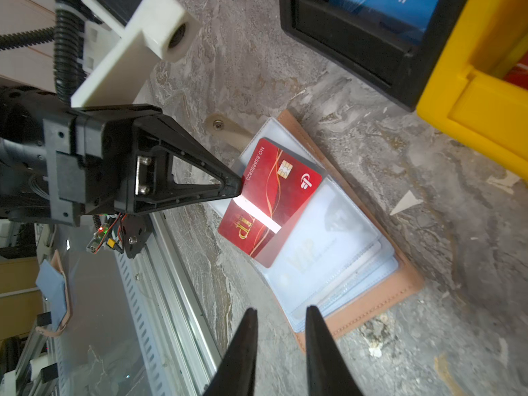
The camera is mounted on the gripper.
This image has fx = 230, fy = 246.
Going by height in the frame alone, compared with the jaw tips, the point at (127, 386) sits lower.
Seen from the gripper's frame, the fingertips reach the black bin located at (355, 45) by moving 0.043 meters right, 0.101 meters up and 0.094 meters forward.
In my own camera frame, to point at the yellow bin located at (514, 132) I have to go up.
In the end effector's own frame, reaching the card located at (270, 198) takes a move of 0.010 meters left, 0.009 meters up and 0.085 meters forward.
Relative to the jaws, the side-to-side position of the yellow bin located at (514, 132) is 0.094 meters right.
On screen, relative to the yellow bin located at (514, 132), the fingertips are lower.
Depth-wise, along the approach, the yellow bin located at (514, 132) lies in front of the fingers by 0.030 meters.
